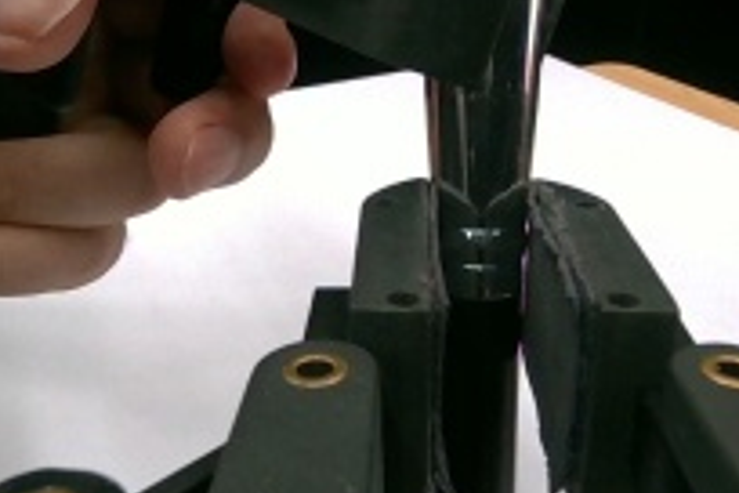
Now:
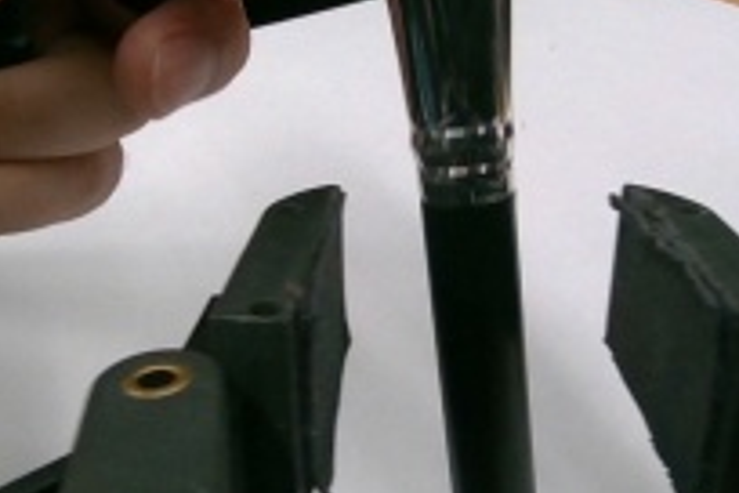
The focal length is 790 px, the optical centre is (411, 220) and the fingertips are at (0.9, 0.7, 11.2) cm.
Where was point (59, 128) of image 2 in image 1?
[78, 199]
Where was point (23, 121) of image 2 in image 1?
[45, 188]
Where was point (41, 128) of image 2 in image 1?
[61, 197]
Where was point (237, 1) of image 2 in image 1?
[267, 102]
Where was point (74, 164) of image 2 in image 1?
[81, 236]
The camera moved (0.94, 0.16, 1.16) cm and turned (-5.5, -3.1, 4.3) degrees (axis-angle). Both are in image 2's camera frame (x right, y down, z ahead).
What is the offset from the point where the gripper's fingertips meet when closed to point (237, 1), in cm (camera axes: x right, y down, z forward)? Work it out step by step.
Match in image 1: (267, 102)
Lens distortion: small
Without the rotation = (267, 102) rotated by (5.5, 3.1, -4.3) degrees = (297, 34)
Shift in x = 297 − 237 = 60 px
Pixels from centre = 297 − 411 = -114 px
Depth = (focal length × move right − pixels from centre × move ahead) / shift = (790 × 0.94 − (-114) × 1.16) / 60 = (742.6 − (-132.24)) / 60 = 874.84 / 60 = 14.6 cm
Right of the camera = (x − centre x) × depth / focal length = (237 − 411) × 14.6 / 790 = -3.2 cm
Down from the camera = (y − centre y) × depth / focal length = (1 − 220) × 14.6 / 790 = -4.0 cm
From the fingertips = (right, down, depth) − fingertips = (-3.2, -4.0, 14.6) − (0.9, 0.7, 11.2) = (-4.1, -4.7, 3.4) cm
Between the fingers? no
